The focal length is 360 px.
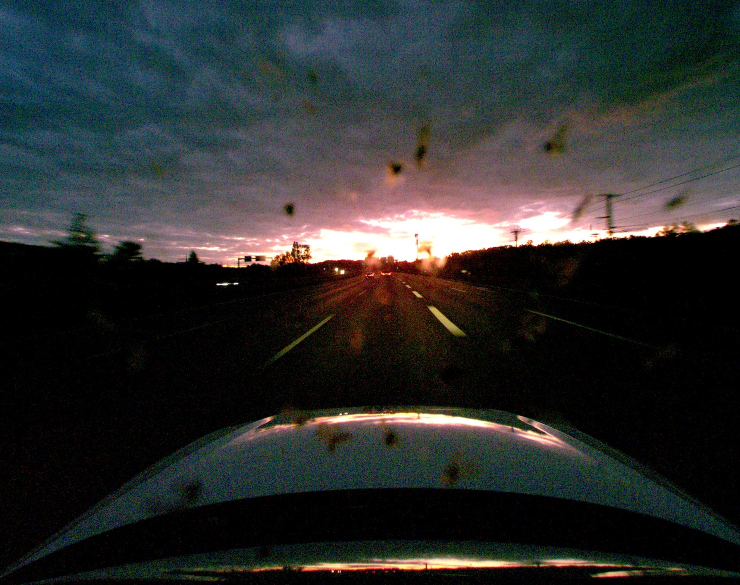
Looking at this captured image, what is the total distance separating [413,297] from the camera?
67.7 ft

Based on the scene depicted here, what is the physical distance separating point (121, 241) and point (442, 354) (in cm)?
6084

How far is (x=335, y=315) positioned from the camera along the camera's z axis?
13451mm

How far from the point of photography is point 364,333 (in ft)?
30.0

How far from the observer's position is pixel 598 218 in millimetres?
48925

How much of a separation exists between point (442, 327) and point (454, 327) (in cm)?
33

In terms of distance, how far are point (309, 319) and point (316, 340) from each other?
12.9 feet

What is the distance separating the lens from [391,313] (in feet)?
44.3

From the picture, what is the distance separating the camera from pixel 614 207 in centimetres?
4839

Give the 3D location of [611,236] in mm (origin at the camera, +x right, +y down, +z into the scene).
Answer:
(33691, -7677, 48594)

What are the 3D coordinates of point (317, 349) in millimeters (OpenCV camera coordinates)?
(-1063, 1120, 7470)

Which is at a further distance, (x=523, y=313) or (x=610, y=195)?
(x=610, y=195)

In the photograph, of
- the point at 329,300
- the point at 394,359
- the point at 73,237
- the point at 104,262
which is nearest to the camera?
the point at 394,359

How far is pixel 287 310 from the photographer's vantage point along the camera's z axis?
15.7 m

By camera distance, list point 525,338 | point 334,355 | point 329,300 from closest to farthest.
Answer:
1. point 334,355
2. point 525,338
3. point 329,300

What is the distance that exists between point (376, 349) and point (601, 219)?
177 ft

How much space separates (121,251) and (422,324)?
57660mm

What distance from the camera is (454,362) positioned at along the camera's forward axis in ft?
19.9

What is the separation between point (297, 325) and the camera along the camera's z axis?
10.9 m

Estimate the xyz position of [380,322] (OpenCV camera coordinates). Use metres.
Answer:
(0.31, 0.90, 11.16)

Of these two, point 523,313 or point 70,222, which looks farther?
point 70,222

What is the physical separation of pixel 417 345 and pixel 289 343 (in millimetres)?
2850

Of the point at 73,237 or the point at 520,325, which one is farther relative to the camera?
the point at 73,237
